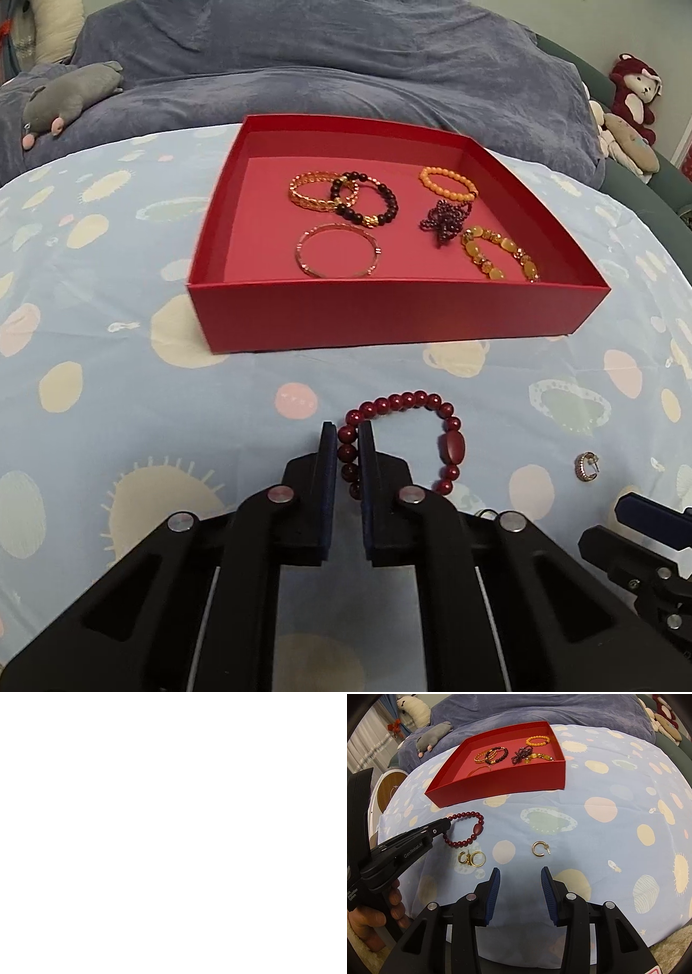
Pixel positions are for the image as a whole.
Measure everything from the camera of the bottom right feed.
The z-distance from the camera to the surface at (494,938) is 11.6 cm.
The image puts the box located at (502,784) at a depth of 18.1 cm.
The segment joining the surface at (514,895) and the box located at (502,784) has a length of 14.8 cm.
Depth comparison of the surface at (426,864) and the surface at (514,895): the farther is the surface at (426,864).
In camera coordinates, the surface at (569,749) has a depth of 23.2 cm.
